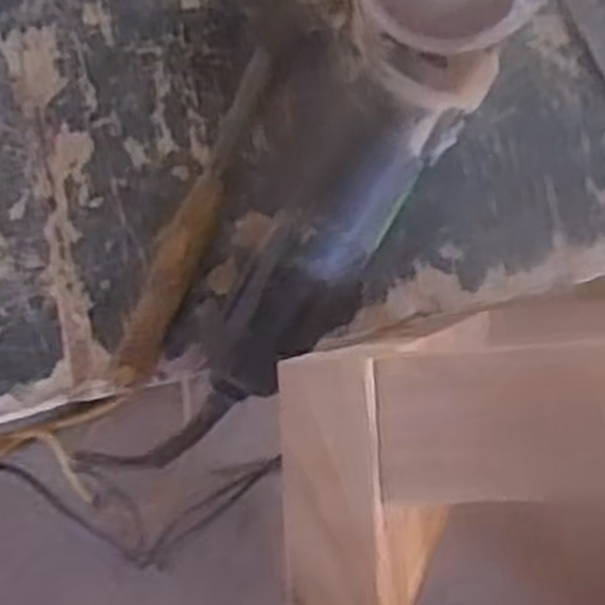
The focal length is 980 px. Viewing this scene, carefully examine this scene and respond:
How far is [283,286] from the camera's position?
19.43 inches

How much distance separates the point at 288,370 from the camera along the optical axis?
1.301 ft

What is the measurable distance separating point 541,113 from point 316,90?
126 millimetres

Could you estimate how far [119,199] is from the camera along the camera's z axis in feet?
1.930

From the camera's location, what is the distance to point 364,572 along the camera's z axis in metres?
0.386

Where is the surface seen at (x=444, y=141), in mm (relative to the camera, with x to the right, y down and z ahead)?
(74, -84, 501)

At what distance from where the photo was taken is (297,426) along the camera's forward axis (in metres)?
0.395

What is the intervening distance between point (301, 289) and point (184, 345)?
0.106 m

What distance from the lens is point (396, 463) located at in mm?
390

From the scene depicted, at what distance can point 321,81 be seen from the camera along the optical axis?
1.766 ft

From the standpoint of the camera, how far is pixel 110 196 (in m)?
0.589

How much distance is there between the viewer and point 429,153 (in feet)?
1.638

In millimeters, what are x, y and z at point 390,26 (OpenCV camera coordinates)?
(41, -129, 446)

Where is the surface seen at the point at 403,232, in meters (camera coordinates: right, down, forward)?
(0.057, -0.039, 0.542)
